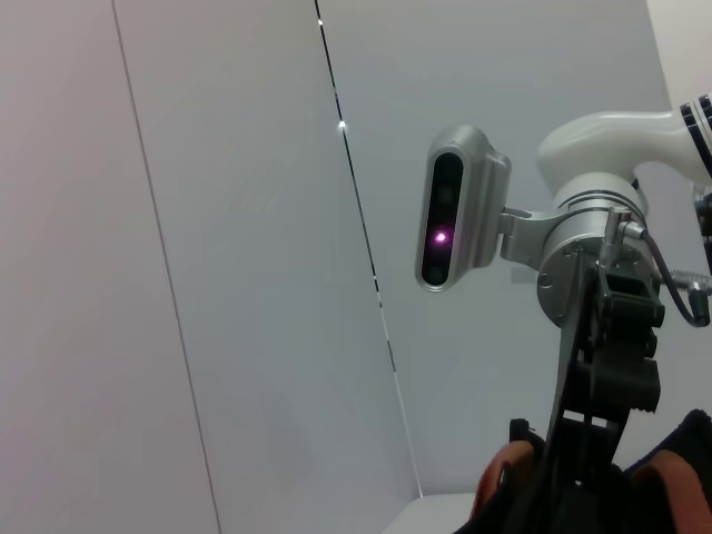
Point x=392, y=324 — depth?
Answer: 94.8 cm
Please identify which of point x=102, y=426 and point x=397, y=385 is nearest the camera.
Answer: Point x=102, y=426
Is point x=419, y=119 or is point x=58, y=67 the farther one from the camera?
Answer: Point x=419, y=119
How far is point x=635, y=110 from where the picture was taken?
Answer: 81.9 cm
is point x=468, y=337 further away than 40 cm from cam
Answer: Yes
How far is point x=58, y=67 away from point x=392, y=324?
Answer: 57.1 cm
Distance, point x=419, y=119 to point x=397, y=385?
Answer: 36.7 cm
